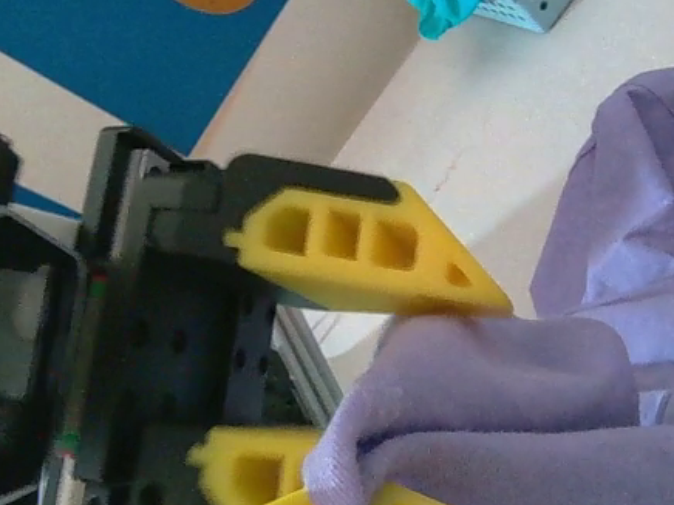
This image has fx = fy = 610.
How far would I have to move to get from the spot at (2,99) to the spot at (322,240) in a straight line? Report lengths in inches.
about 25.3 inches
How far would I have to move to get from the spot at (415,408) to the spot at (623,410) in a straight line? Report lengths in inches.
about 2.3 inches
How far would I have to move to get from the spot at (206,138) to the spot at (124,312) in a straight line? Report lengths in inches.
about 25.2 inches
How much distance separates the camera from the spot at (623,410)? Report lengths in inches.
about 4.9 inches
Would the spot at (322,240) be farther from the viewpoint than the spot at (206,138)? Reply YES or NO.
NO
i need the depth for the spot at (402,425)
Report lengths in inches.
about 3.7 inches
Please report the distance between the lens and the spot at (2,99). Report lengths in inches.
about 25.7 inches
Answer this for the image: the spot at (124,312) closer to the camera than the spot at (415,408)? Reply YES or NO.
NO
